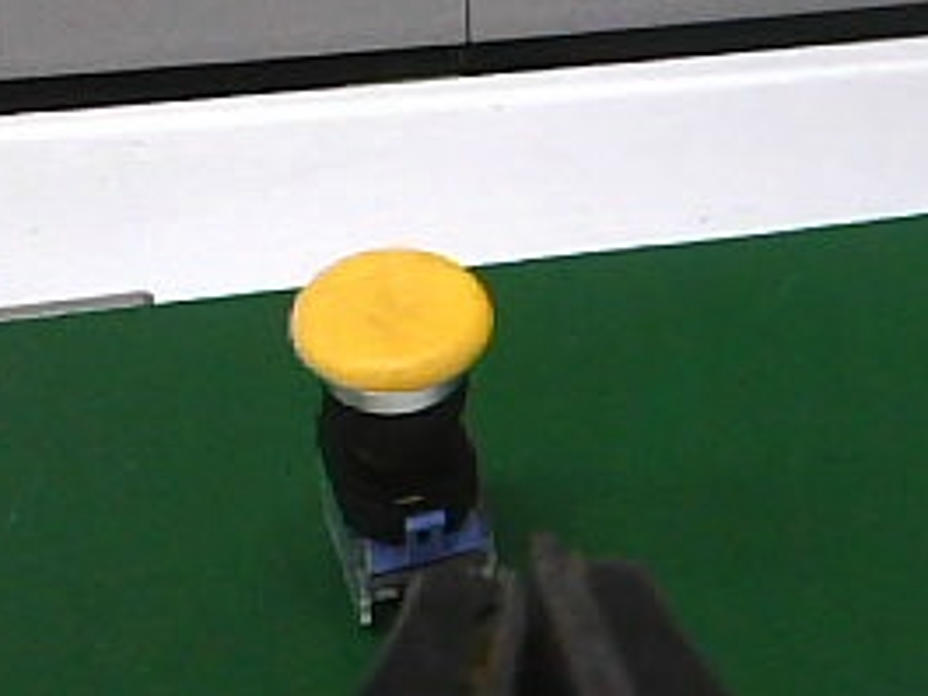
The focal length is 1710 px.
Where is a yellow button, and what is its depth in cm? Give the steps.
Position in the image: (393, 320)
Edges: (292, 320), (492, 320)
Apparent size = 492 - 292 = 200 px
Real size ≈ 3.7 cm
Distance = focal length * real size / apparent size = 1710 * 3.7 / 200 = 31.6 cm
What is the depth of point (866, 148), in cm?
59.2
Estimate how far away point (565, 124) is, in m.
0.60
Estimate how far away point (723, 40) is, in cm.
63.7
